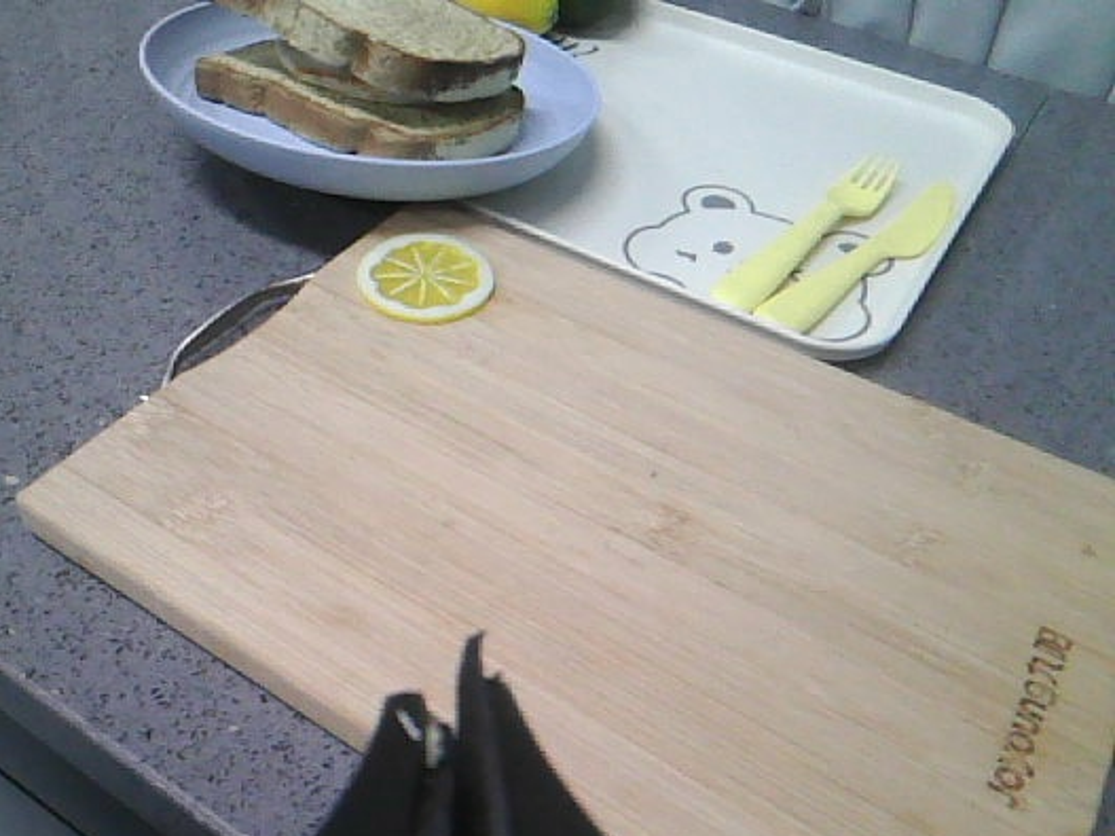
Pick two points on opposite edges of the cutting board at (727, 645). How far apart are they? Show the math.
True span ~ 32.7 cm
Endpoints: (149, 400), (1097, 803)
Span in the image = sqrt((1097 - 149)**2 + (803 - 400)**2) = 1030 px
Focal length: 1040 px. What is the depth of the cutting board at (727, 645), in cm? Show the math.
Distance = focal length * true span / span in the image = 1040 * 32.7 / 1030 = 33.0 cm
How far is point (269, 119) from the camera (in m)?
0.512
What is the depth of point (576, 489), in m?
0.365
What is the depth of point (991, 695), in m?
0.315
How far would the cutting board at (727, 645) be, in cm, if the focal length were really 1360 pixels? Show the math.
Distance = focal length * true span / span in the image = 1360 * 32.7 / 1030 = 43.2 cm
